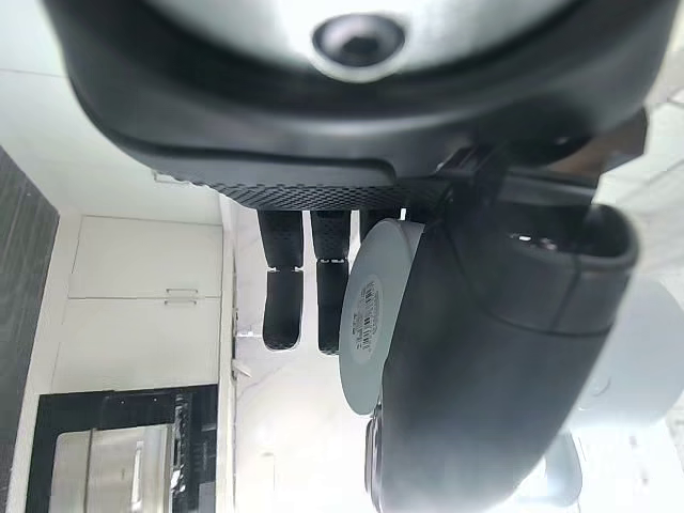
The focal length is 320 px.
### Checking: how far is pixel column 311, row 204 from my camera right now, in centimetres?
9.6 cm.

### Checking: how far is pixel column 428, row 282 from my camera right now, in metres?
0.068 m.

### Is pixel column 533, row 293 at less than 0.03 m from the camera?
No.

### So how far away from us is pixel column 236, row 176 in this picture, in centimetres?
6.6 cm.

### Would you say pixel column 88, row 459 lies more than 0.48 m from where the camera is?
Yes.

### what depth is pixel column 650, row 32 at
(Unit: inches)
1.7 in.

